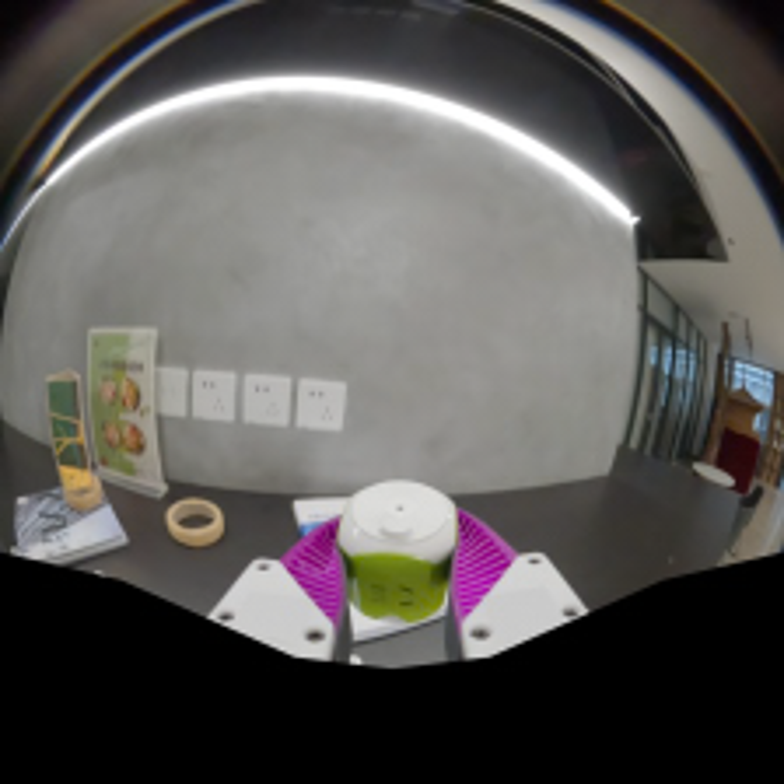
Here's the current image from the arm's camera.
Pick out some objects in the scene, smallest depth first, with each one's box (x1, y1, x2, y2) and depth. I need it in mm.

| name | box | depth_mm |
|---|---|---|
| beige tape roll | [164, 497, 224, 546] | 353 |
| white wall socket | [154, 368, 189, 416] | 457 |
| white paper | [294, 497, 448, 644] | 475 |
| white wall socket | [192, 371, 238, 424] | 487 |
| white wall socket | [242, 374, 290, 427] | 516 |
| white wall socket | [298, 378, 346, 430] | 543 |

